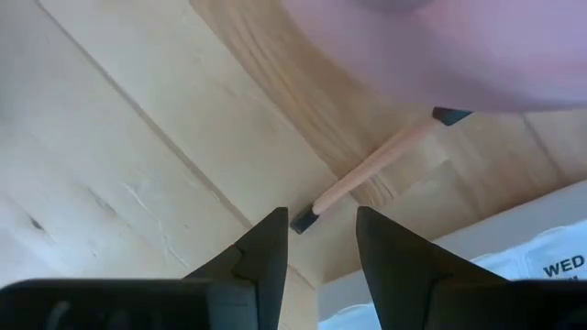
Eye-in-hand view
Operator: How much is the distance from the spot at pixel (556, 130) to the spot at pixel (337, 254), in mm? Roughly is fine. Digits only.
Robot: 112
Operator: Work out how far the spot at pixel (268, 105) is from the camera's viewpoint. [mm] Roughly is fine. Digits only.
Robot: 126
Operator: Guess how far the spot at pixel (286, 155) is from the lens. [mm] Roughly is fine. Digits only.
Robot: 132
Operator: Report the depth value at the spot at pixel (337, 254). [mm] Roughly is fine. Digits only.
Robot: 145
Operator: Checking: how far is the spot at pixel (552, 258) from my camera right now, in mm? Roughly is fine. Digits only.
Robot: 110
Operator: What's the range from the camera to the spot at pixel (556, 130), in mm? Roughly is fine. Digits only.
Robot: 129
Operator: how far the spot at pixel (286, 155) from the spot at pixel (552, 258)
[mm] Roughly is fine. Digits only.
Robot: 109
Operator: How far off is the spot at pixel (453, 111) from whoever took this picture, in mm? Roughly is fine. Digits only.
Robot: 126
